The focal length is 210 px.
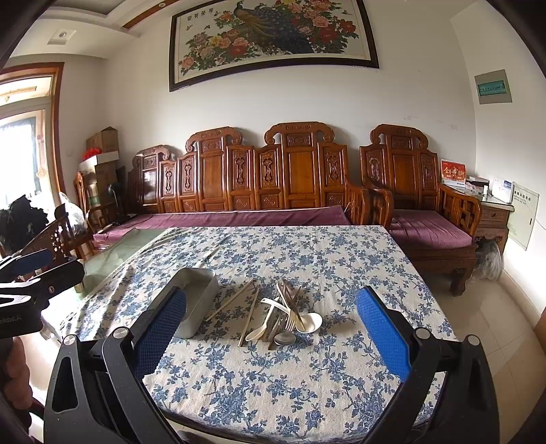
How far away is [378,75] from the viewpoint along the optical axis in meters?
1.165

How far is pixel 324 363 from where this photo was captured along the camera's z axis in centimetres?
32.3

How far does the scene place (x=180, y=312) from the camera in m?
0.101

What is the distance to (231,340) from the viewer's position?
393mm

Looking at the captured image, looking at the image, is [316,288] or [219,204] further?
[219,204]

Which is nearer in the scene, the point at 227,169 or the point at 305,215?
the point at 305,215

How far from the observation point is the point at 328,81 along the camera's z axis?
1.278 meters

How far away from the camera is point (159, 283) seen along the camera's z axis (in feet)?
1.930

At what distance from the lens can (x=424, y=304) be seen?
0.404 meters

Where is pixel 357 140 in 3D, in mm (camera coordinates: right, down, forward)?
(659, -687, 1414)

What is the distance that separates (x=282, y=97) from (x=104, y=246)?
1.893 m

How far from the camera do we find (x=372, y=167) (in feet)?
4.572

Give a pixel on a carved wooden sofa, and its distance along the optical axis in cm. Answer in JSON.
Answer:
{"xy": [273, 178], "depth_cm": 154.9}

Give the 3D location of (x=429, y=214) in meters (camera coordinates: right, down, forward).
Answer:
(1.134, -0.114, 1.201)

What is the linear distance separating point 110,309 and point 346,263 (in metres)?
0.740

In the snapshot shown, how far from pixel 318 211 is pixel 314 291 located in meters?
0.958

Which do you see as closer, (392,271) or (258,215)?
(392,271)

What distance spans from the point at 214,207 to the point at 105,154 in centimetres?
135.2
